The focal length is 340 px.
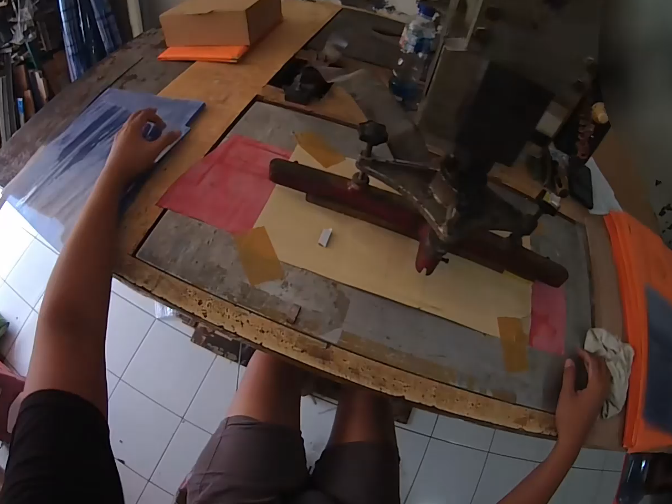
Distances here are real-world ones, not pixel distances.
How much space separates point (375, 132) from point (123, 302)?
131.8 centimetres

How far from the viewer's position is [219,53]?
67.6 cm

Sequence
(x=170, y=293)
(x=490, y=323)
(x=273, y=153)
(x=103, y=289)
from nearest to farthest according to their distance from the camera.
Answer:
(x=103, y=289), (x=170, y=293), (x=490, y=323), (x=273, y=153)

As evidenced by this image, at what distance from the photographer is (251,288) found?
1.389ft

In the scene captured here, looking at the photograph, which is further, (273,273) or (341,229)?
(341,229)

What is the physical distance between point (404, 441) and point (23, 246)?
7.000 ft

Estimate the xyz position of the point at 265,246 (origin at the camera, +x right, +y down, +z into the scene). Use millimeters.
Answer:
(-96, -7, 460)

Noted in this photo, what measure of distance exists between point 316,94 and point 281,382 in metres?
0.600

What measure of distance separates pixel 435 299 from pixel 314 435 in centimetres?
90.6

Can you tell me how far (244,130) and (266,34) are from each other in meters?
0.421

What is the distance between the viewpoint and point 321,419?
1167 mm

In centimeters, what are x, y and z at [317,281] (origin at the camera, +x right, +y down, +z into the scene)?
(-2.4, 3.8, 44.5)

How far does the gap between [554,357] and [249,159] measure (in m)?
0.590

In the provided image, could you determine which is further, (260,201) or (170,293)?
(260,201)

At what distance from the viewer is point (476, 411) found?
39.3cm

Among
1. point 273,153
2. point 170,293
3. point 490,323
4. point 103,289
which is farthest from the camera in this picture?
point 273,153

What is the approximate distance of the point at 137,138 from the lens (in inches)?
17.24

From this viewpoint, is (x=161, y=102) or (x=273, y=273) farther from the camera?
(x=161, y=102)

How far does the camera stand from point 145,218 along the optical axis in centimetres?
45.2

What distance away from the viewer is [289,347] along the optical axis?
0.400 metres

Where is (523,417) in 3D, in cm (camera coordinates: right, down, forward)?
(27.6, 23.3, 39.2)

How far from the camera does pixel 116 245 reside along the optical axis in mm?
399

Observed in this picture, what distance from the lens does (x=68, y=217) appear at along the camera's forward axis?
0.423 meters
